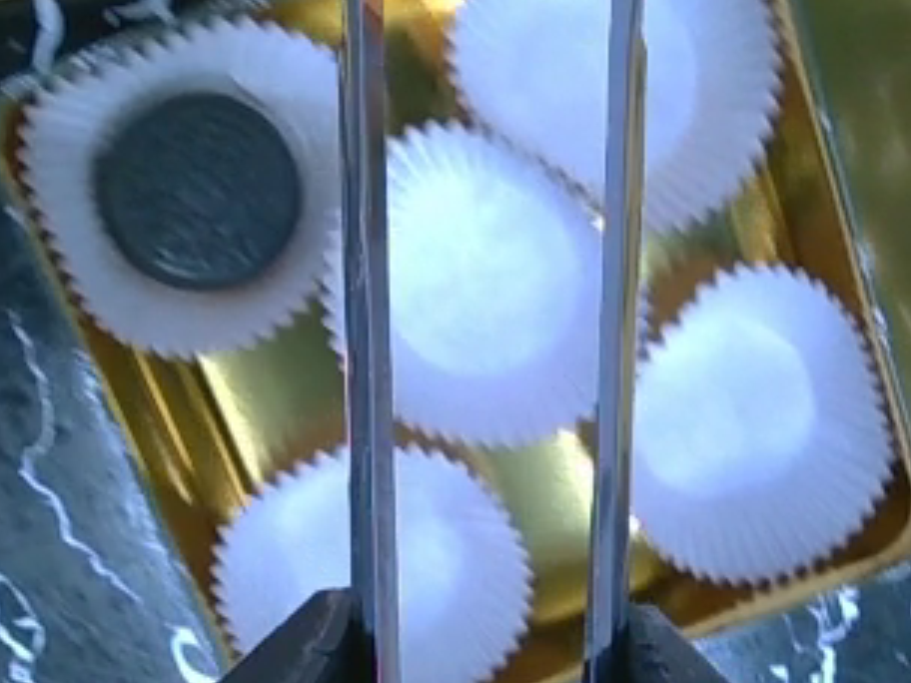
Query: Sorting the image centre and the black cookie by x ascending, which comes first, the object or the centre?
Result: the object
Query: To set a sponge in the opposite half of the image from the black cookie, should the robot put it in the right or left half?
Result: right
